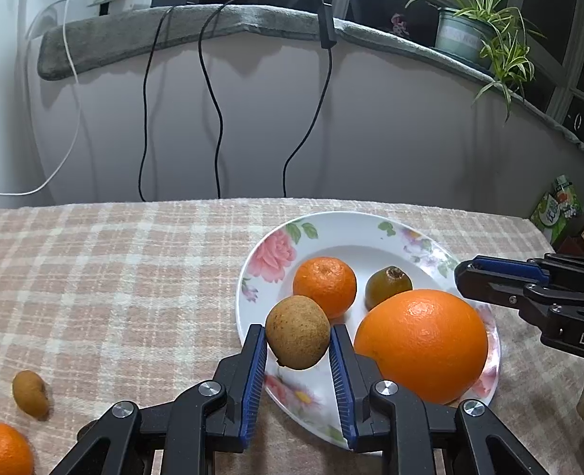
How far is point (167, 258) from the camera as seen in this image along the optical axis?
0.205 m

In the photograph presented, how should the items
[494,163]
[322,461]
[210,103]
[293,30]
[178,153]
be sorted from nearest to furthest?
[322,461] < [293,30] < [210,103] < [178,153] < [494,163]

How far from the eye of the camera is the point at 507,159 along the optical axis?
1.668ft

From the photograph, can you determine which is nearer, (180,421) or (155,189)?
(180,421)

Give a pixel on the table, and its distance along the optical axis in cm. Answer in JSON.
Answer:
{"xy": [113, 284], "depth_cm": 17.7}

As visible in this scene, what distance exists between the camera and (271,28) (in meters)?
0.302

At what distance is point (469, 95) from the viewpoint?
1.323 feet

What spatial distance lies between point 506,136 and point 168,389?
687 mm

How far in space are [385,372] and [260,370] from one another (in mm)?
57

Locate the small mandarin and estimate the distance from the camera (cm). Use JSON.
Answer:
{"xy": [325, 284], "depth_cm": 16.3}

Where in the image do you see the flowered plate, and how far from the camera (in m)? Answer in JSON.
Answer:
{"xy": [351, 227], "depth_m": 0.222}

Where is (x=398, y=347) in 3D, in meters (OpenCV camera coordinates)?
(0.047, 0.048, 0.115)

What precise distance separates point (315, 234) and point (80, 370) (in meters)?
0.186

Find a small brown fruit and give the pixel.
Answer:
(30, 393)

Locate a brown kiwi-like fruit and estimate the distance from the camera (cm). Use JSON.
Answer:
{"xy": [296, 331], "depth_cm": 10.4}

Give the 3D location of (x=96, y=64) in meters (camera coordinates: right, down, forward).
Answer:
(-0.263, -0.240, 0.276)

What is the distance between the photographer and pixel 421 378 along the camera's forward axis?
0.108 meters

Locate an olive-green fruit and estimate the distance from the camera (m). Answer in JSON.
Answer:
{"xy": [387, 281], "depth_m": 0.177}

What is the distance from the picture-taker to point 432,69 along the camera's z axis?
14.55 inches

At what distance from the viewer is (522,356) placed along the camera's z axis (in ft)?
0.579

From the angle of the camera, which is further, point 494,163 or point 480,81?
point 494,163

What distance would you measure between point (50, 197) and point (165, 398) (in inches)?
18.64

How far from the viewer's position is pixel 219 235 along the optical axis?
0.234 metres
